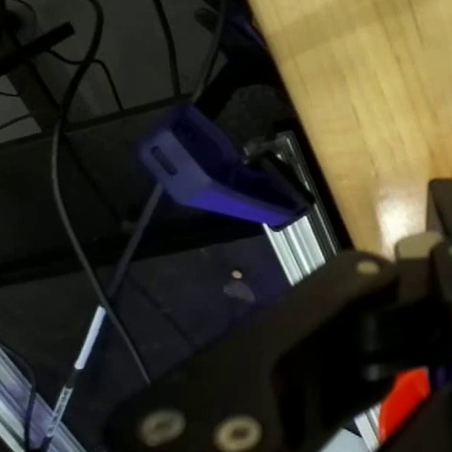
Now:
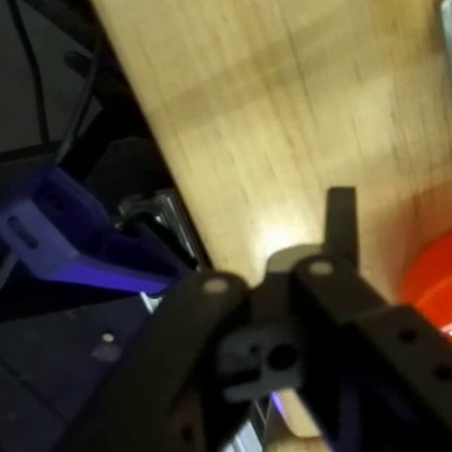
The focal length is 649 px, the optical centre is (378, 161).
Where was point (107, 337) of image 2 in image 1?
[236, 274]
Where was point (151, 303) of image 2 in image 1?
[275, 240]
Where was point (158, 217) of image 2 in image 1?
[279, 154]
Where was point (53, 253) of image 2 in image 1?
[190, 179]
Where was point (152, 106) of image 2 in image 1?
[272, 31]
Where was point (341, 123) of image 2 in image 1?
[446, 39]
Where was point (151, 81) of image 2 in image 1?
[271, 7]
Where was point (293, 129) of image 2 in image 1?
[400, 48]
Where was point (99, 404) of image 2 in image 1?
on the gripper
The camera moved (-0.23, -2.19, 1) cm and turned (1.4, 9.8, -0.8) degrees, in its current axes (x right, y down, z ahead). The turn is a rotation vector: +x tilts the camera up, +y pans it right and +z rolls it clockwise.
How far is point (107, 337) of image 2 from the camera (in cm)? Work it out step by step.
Same point in image 1: (236, 274)
Lens distortion: small
Corrected for the turn = (236, 274) rotated by (-1.4, -9.8, 0.8) degrees = (111, 294)
Shift in y = 294 - 337 = -43 px
Pixels from centre = 294 - 161 = 133 px
Depth = (focal length · move down - pixels from centre · move ahead) / shift = (649 · (-2.19) - 133 · 1) / (-43) = (-1421.31 - 133) / (-43) = -1554.31 / (-43) = 36.1 cm
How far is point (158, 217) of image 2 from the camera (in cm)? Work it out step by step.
Same point in image 1: (279, 154)
Lens distortion: small
Corrected for the turn = (279, 154) rotated by (-1.4, -9.8, 0.8) degrees = (161, 168)
Shift in y = 168 - 217 = -49 px
Pixels from centre = 168 - 161 = 7 px
Depth = (focal length · move down - pixels from centre · move ahead) / shift = (649 · (-2.19) - 7 · 1) / (-49) = (-1421.31 - 7) / (-49) = -1428.31 / (-49) = 29.1 cm
